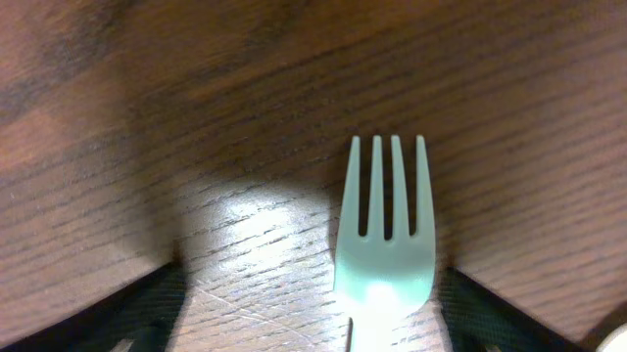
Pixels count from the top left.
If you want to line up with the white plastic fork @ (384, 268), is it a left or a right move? right
